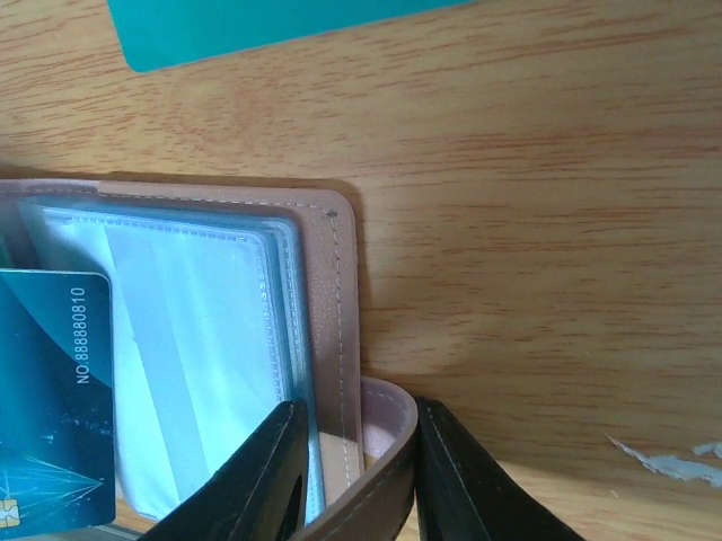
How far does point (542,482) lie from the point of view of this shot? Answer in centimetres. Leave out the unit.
9.2
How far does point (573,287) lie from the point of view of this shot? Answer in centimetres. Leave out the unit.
7.3
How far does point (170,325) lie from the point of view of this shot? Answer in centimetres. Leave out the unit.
10.0
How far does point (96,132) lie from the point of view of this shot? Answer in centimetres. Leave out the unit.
9.3
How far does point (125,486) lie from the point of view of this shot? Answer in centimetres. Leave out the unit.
13.5
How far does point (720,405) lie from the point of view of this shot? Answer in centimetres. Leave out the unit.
7.3
